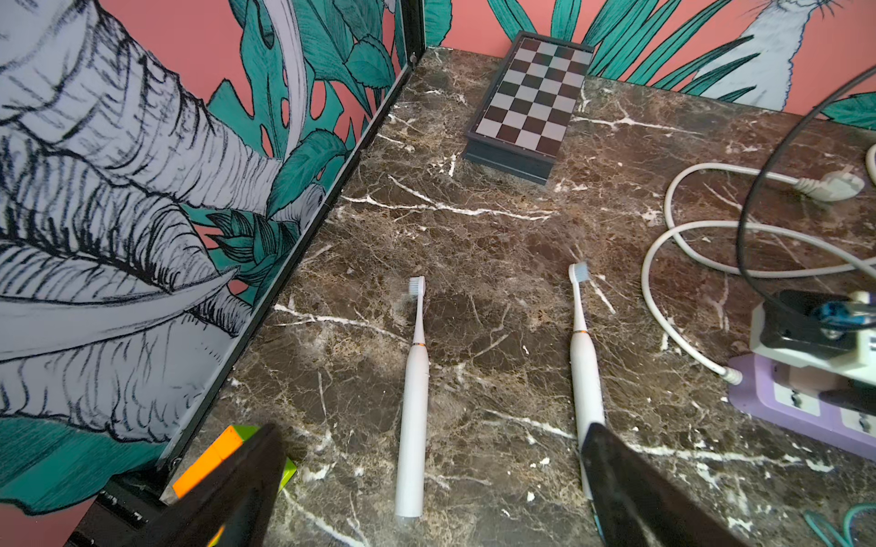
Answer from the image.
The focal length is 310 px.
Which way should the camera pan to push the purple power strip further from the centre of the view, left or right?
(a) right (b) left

b

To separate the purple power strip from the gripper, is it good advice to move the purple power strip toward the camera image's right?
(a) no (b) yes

b

